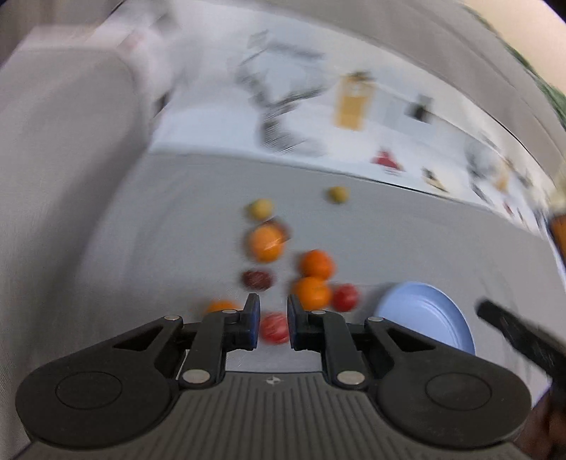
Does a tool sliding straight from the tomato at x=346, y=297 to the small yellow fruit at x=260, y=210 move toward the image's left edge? yes
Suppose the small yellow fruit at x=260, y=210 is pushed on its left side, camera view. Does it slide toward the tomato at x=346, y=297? yes
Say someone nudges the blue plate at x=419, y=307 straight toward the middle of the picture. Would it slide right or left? left
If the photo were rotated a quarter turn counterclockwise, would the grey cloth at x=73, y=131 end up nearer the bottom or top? bottom
